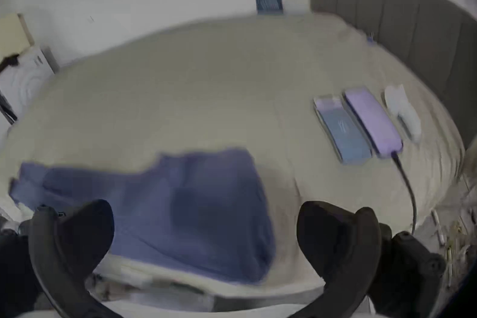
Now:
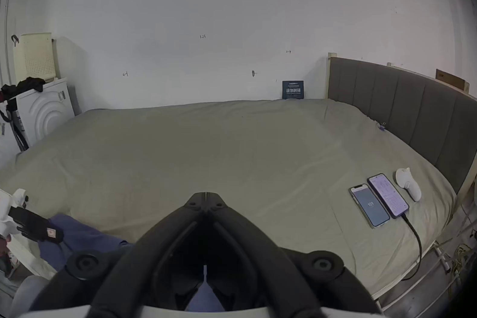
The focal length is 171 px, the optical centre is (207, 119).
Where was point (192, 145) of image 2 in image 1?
[140, 67]
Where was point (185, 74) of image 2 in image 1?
[146, 2]
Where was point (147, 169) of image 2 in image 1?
[94, 99]
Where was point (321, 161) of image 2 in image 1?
[279, 67]
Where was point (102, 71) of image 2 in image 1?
[68, 24]
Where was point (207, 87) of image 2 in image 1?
[172, 10]
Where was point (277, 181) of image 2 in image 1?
[213, 90]
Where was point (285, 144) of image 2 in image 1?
[238, 51]
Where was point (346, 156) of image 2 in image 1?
[316, 63]
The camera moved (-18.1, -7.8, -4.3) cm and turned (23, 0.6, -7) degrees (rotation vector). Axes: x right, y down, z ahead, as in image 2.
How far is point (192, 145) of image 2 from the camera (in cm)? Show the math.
In image 1: (140, 67)
Lens distortion: too large to triangulate
Estimated depth ≈ 64.2 cm
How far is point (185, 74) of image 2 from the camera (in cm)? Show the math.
In image 1: (146, 2)
Lens distortion: too large to triangulate
Estimated depth ≈ 120.6 cm
